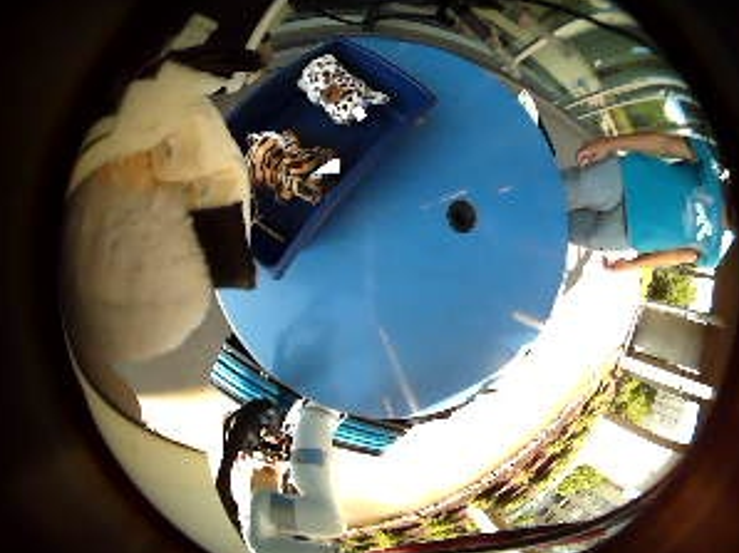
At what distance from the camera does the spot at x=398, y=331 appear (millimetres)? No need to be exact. 388 mm
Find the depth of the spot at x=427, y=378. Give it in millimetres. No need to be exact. 423 mm
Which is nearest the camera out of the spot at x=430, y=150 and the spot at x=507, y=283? The spot at x=430, y=150
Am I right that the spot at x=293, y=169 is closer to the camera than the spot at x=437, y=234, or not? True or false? True
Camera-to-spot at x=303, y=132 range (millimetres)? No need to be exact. 291 mm
